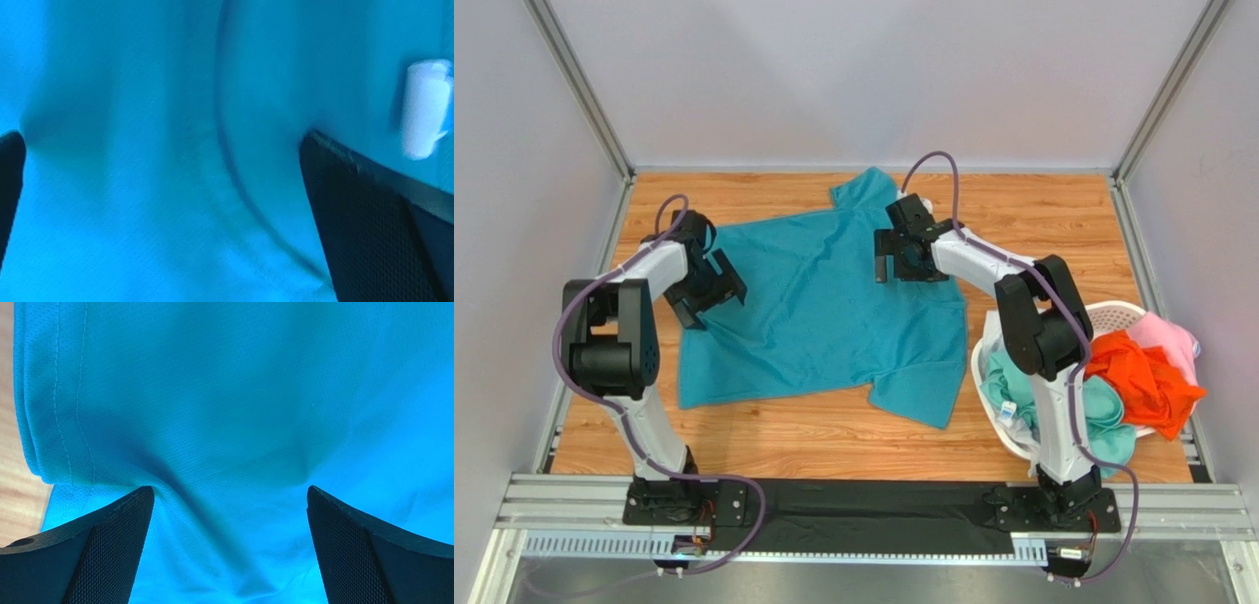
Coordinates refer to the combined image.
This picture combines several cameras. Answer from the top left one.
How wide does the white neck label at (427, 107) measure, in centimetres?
1.4

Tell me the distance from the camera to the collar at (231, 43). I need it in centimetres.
14.1

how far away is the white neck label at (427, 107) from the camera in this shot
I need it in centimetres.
14.2

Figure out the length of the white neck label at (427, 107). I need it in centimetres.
3.2

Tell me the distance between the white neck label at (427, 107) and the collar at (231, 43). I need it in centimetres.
6.4

